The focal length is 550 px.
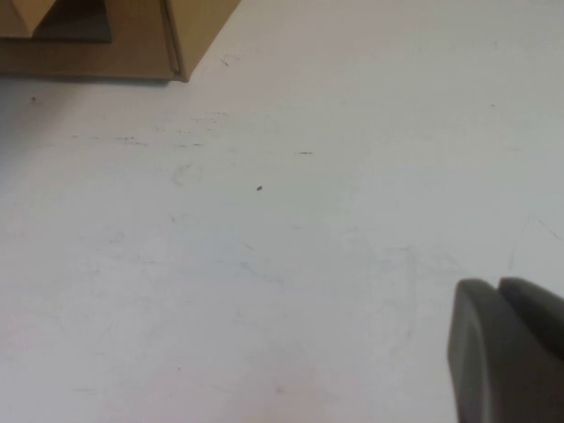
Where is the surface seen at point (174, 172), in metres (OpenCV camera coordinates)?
(-0.071, -0.026, 0.368)

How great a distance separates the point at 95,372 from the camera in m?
0.254

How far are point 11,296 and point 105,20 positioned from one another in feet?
0.793

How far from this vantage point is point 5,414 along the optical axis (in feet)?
0.787

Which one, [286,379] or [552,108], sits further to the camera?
[552,108]

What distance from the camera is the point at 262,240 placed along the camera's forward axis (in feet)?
1.033

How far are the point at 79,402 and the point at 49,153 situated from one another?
8.14 inches

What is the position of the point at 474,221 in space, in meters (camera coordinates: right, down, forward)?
(0.110, 0.006, 0.320)

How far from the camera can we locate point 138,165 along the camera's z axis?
37.5 cm

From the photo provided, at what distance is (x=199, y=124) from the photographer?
412 millimetres

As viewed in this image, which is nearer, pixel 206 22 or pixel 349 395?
pixel 349 395

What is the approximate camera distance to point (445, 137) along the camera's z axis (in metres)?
0.385

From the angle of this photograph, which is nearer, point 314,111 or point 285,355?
point 285,355

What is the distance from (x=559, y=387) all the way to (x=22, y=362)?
24.9 cm

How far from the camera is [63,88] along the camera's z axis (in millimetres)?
461

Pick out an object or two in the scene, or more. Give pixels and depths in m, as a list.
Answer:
- bare white table (296, 227): 0.322 m
- box (190, 29): 0.459 m

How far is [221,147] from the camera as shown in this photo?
387mm

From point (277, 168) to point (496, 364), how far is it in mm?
292
